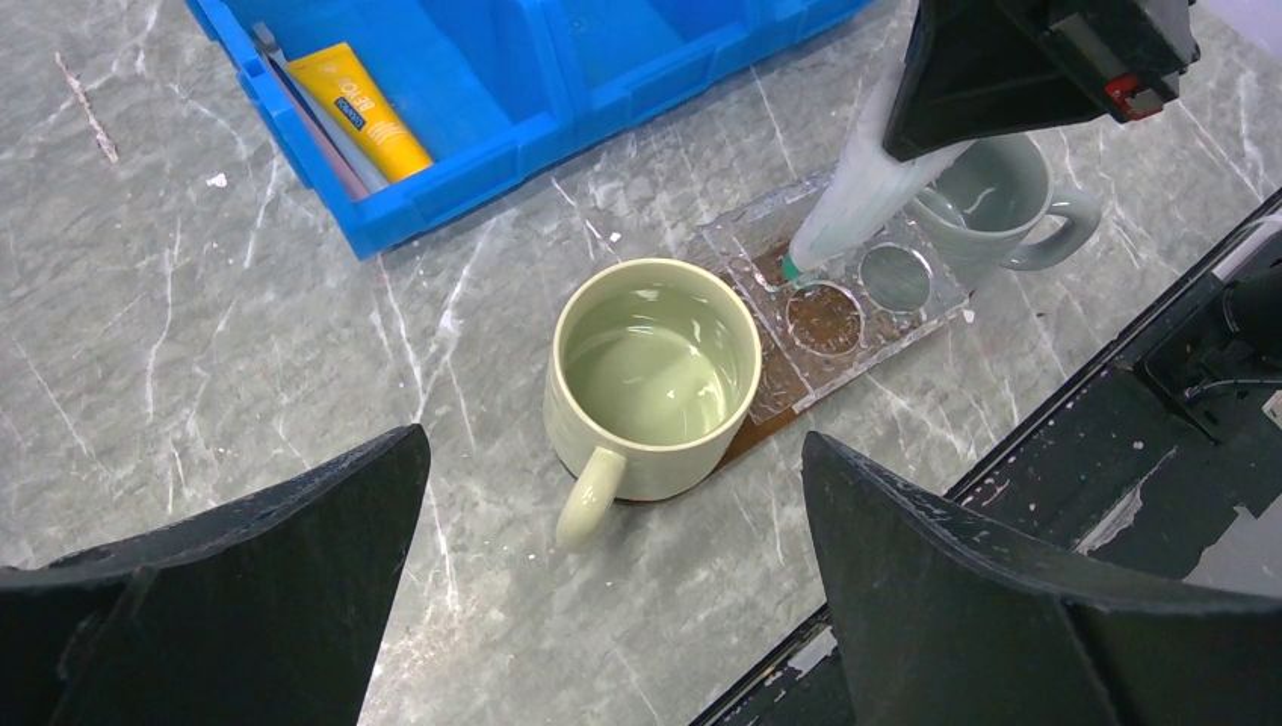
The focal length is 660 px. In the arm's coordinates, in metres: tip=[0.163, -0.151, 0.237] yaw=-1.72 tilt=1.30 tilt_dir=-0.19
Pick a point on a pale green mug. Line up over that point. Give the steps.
Pale green mug: at (658, 371)
Where the gripper would land: (586, 534)
Offset right in the picture ≈ 0.039 m
Offset up in the picture ≈ 0.098 m
Picture right, in the arm's axes = (cos(yaw), sin(yaw)) = (cos(-1.72), sin(-1.72)) = (-0.149, -0.989)
Picture up, in the arm's axes = (-sin(yaw), cos(yaw)) = (0.989, -0.149)
Move = offset right × picture right + offset up × picture up = 0.039 × (-0.149, -0.989) + 0.098 × (0.989, -0.149) = (0.091, -0.053) m
New position = tip + move = (0.163, -0.151) + (0.091, -0.053) = (0.254, -0.204) m
Length of the move = √(0.091² + (-0.053)²) = 0.105 m
Already lined up (within 0.02 m)? 0.105 ≥ 0.02, so no
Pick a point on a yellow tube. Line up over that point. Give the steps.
Yellow tube: at (360, 111)
Where the gripper would land: (586, 534)
Offset right in the picture ≈ -0.153 m
Offset up in the picture ≈ 0.271 m
Picture right, in the arm's axes = (cos(yaw), sin(yaw)) = (cos(-1.72), sin(-1.72)) = (-0.149, -0.989)
Picture up, in the arm's axes = (-sin(yaw), cos(yaw)) = (0.989, -0.149)
Move = offset right × picture right + offset up × picture up = -0.153 × (-0.149, -0.989) + 0.271 × (0.989, -0.149) = (0.291, 0.111) m
New position = tip + move = (0.163, -0.151) + (0.291, 0.111) = (0.454, -0.040) m
Length of the move = √(0.291² + 0.111²) = 0.311 m
Already lined up (within 0.02 m)? 0.311 ≥ 0.02, so no
